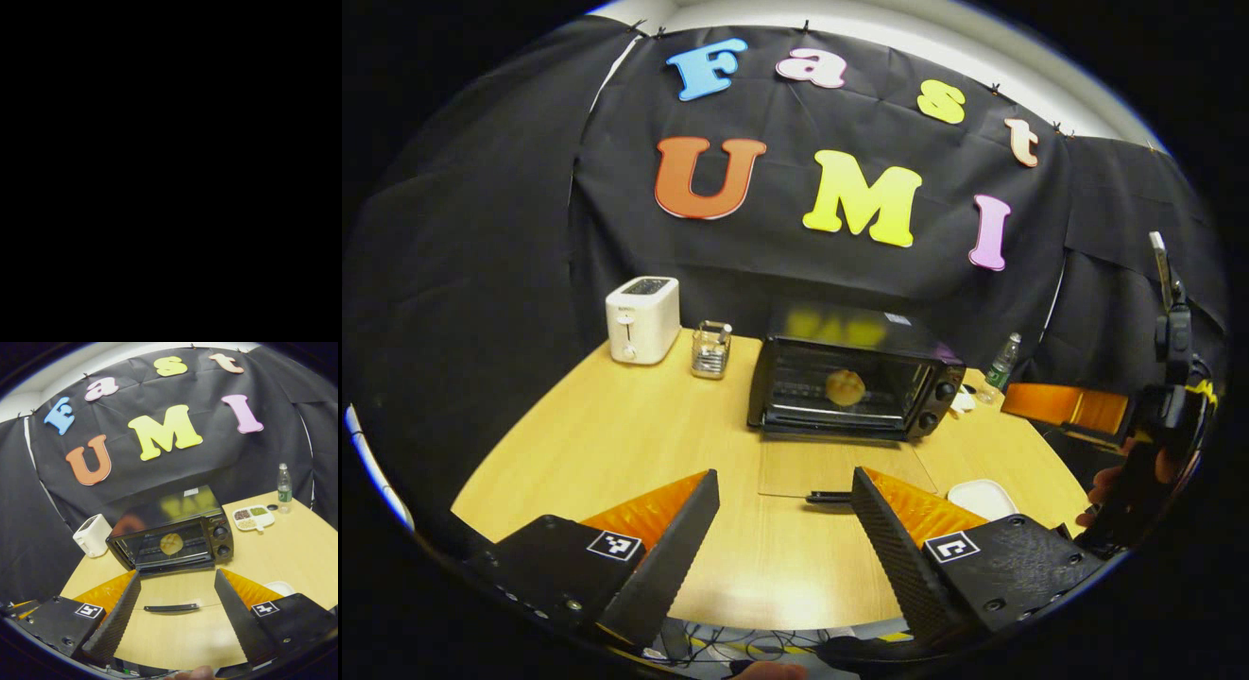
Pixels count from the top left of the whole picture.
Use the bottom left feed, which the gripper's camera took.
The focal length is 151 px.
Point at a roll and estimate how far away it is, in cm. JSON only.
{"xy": [172, 544], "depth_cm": 50.2}
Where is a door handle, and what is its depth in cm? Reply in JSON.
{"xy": [172, 607], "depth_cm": 31.9}
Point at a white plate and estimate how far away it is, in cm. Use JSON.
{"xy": [280, 587], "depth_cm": 26.9}
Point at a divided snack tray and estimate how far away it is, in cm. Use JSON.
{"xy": [253, 518], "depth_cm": 53.4}
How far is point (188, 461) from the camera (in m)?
0.77
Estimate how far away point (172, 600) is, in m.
0.35
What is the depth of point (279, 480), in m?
0.48
